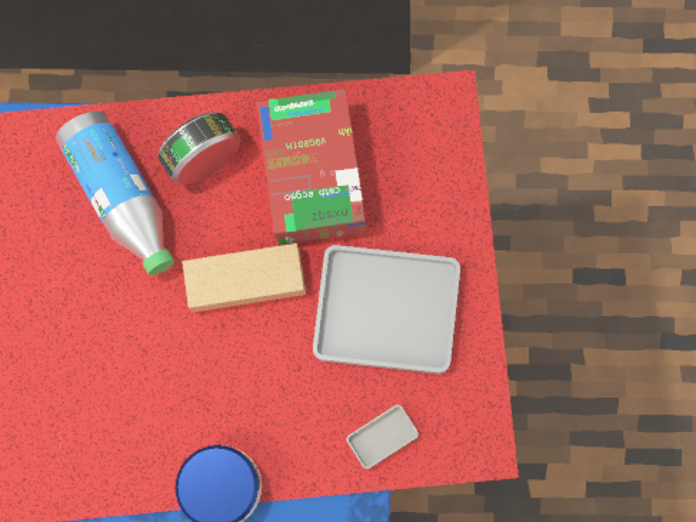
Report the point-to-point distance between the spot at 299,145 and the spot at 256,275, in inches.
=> 5.6
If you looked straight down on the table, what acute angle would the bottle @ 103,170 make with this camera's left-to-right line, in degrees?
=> 60
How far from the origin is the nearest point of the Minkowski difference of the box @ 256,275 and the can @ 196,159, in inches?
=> 3.2
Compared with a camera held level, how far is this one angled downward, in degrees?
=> 78
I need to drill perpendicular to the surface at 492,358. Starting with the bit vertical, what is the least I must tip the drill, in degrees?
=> 0
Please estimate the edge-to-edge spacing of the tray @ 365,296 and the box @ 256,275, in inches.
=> 0.6
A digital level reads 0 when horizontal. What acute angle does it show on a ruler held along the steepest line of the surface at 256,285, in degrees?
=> 0
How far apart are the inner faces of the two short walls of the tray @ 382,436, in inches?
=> 2.5
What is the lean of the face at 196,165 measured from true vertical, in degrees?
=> 1
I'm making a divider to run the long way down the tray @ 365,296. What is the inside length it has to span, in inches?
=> 5.4
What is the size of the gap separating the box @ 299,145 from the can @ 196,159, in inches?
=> 0.9
